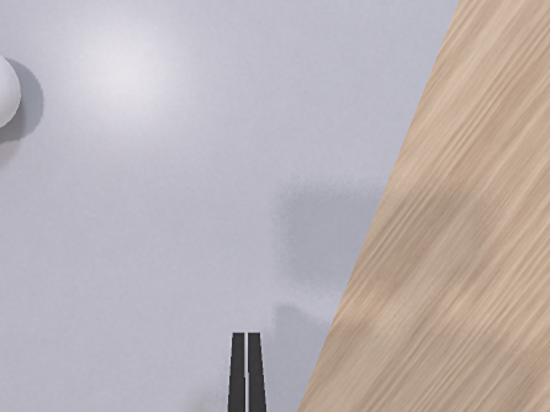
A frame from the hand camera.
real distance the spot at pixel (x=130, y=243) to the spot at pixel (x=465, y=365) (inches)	5.6
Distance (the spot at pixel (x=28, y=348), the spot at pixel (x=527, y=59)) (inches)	8.6
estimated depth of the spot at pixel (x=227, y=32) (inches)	7.0
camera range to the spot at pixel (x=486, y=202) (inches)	7.6
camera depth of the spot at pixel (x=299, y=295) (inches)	7.5
